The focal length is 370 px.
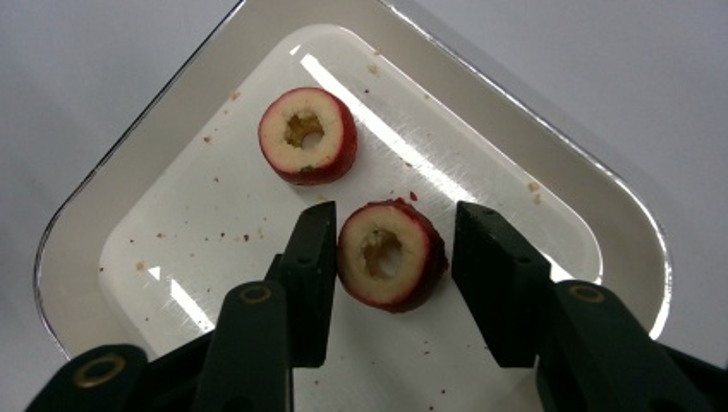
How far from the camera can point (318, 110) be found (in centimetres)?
10.9

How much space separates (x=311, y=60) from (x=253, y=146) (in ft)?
0.120

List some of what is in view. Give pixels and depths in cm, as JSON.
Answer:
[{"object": "tray", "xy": [601, 206], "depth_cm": 9.9}, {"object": "fruit slice", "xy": [390, 256], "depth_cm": 10.3}]

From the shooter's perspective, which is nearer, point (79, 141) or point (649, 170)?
point (649, 170)

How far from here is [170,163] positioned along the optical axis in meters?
0.138

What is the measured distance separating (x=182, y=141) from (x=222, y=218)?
3.3 centimetres

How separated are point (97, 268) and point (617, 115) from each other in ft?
0.606

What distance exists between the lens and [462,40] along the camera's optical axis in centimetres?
12.4

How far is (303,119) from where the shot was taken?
113 mm

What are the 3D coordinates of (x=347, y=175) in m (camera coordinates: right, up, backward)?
(-0.005, 0.010, -0.123)

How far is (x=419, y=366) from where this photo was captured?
112 millimetres

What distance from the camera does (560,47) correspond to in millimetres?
117

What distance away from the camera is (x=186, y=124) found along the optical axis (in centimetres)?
13.4

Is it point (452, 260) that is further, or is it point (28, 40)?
point (28, 40)

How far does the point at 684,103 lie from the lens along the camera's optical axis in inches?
4.24

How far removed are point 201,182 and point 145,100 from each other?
0.046 m

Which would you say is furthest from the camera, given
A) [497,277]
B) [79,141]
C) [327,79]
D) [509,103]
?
[79,141]

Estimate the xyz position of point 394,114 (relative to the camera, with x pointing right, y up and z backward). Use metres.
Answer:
(0.010, 0.030, -0.123)
